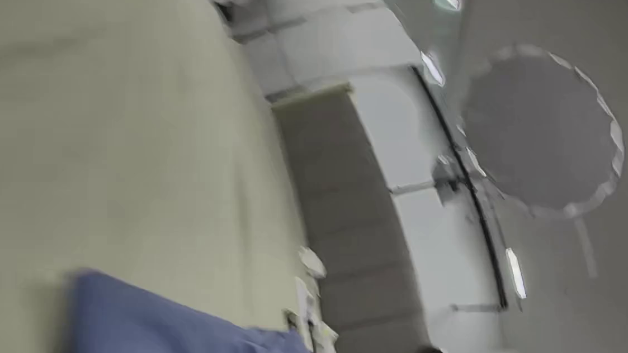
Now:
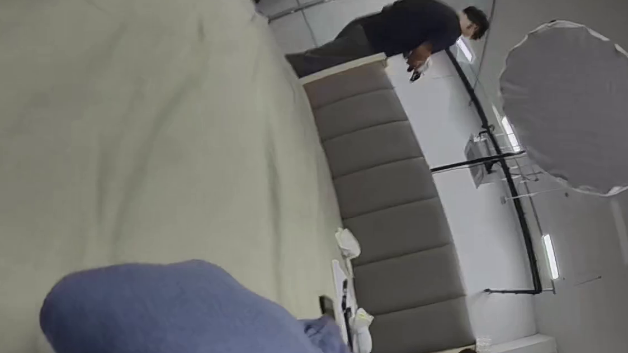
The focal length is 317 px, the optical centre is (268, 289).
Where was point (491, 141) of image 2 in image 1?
[457, 161]
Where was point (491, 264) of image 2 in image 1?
[458, 281]
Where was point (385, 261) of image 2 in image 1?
[350, 279]
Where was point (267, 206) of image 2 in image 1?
[237, 230]
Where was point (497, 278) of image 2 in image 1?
[463, 294]
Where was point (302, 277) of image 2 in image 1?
[267, 295]
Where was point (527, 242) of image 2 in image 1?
[492, 259]
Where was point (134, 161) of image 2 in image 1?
[134, 196]
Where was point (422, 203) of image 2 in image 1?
[383, 224]
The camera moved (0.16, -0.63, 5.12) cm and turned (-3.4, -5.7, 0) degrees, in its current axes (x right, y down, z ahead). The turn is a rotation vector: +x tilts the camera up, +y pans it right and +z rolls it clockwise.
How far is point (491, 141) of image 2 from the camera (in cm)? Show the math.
Match in image 1: (457, 161)
Lens distortion: too large to triangulate
Depth ≈ 515.4 cm
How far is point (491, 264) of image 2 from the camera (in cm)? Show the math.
Match in image 1: (458, 281)
Lens distortion: too large to triangulate
Depth ≈ 542.6 cm
